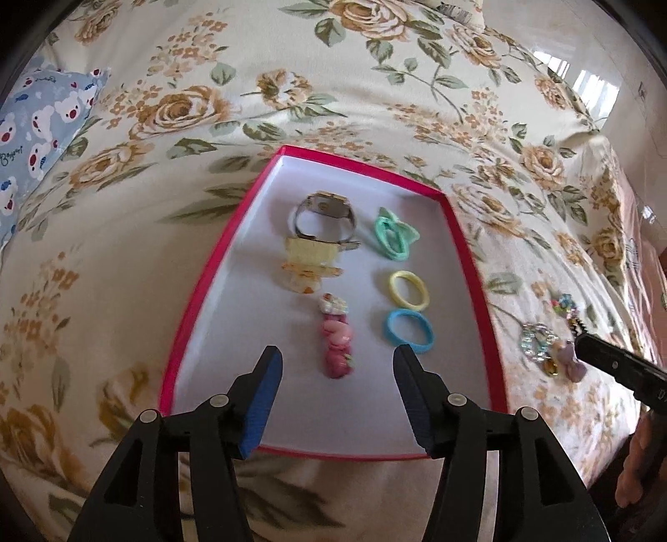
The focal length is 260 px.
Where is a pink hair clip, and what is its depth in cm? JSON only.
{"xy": [337, 330], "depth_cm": 16.3}
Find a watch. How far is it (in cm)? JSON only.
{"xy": [327, 204], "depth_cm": 23.4}
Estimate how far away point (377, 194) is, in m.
0.290
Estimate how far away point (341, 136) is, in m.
0.368
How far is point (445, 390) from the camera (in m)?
0.081
